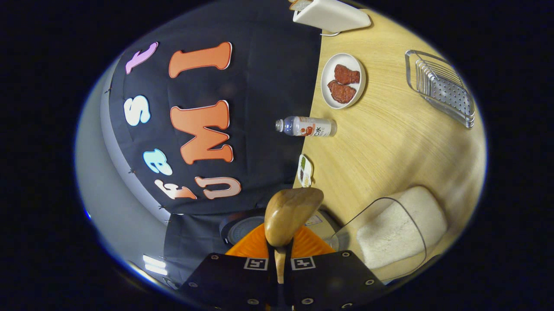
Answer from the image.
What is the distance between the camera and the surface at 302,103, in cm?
The camera is 59.8 centimeters from the surface at 302,103.
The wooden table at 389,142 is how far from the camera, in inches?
The wooden table at 389,142 sits about 8.6 inches away.
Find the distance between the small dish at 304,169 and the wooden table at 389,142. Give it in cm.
Roughly 48.3 centimeters.
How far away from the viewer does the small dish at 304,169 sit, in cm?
Close to 67.9 centimeters.
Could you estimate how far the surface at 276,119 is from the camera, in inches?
Roughly 24.9 inches from the viewpoint.
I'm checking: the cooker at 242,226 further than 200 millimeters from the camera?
yep
